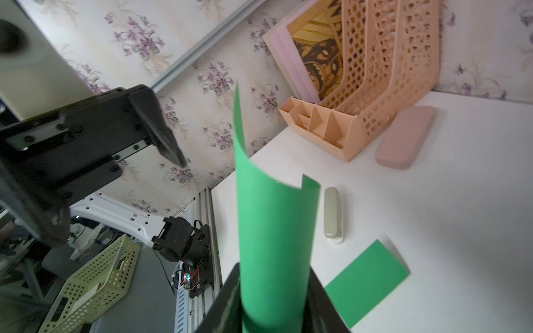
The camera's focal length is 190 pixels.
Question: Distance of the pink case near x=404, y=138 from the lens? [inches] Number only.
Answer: 15.9

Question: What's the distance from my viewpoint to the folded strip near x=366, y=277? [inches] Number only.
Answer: 11.8

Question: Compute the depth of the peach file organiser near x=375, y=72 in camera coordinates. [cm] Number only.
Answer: 50.9

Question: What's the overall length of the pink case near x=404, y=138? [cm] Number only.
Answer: 16.2

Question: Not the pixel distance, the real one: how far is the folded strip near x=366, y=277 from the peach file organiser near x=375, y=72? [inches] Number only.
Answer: 18.6

